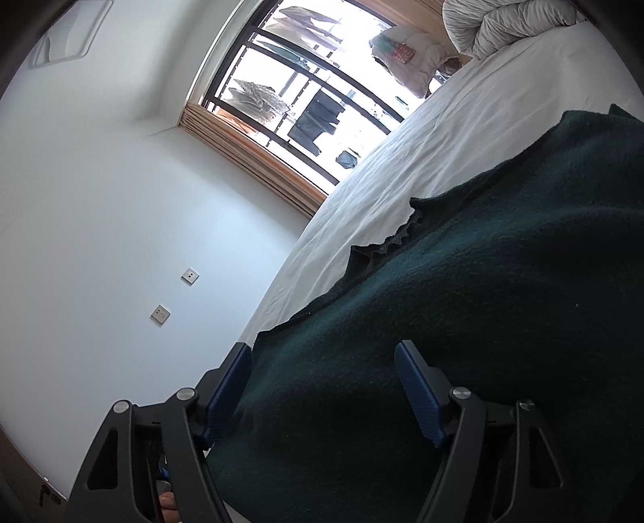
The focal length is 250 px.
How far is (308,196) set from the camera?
222.6 centimetres

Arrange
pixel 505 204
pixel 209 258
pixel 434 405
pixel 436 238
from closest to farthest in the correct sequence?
1. pixel 434 405
2. pixel 505 204
3. pixel 436 238
4. pixel 209 258

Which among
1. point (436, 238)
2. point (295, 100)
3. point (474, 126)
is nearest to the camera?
point (436, 238)

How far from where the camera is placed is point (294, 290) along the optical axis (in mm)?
514

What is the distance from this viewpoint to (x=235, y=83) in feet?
6.255

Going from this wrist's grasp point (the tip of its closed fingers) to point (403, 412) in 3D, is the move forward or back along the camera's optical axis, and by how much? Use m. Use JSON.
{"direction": "back", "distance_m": 0.024}

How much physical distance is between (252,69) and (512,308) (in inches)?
111.41

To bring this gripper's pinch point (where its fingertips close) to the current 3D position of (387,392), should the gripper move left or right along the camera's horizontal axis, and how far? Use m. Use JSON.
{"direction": "right", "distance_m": 0.034}

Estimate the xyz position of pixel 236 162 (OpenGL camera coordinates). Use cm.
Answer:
(-83.5, 109.8, -209.1)

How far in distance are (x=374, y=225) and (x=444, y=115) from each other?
38.0 centimetres

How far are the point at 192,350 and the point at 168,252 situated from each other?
0.639 meters

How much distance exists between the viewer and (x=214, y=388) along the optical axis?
0.073 meters

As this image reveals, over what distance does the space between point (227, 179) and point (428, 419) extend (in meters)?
2.301

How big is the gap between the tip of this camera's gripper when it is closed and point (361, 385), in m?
0.037

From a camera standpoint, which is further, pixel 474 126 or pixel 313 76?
pixel 313 76

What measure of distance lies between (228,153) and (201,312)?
1593 millimetres

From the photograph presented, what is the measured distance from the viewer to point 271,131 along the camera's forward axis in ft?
7.171

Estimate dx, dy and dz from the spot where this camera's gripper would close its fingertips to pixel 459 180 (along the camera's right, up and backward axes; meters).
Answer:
(0.137, 0.133, -0.079)

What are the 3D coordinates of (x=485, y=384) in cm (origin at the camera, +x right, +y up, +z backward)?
(6.6, -4.4, -7.7)

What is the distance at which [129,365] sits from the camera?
905 mm

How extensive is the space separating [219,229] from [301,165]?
114.8cm

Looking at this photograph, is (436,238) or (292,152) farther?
(292,152)

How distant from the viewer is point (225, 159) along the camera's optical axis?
6.799ft

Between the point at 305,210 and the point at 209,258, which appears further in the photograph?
the point at 305,210

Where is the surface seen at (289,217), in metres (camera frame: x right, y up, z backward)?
(-0.311, 0.549, -2.231)

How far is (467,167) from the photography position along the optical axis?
0.208 meters

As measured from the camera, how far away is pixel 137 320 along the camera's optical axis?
104.8 cm
